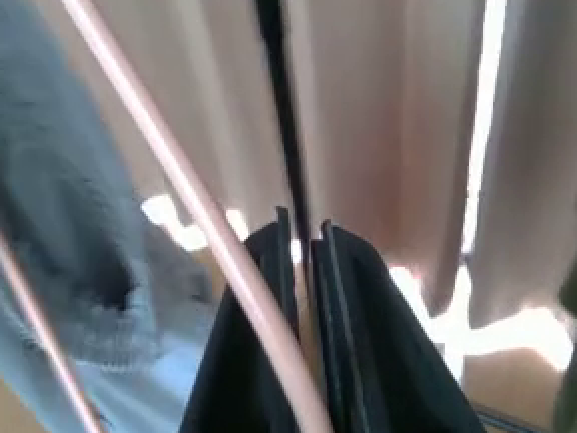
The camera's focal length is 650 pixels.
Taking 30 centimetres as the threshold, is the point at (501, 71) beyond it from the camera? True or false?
true
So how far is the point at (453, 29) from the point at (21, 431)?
roughly 105 centimetres
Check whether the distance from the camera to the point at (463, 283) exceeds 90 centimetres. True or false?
true
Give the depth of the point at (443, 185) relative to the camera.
roughly 97 centimetres
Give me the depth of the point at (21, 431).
roughly 122 centimetres
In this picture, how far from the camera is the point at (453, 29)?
roughly 76 centimetres
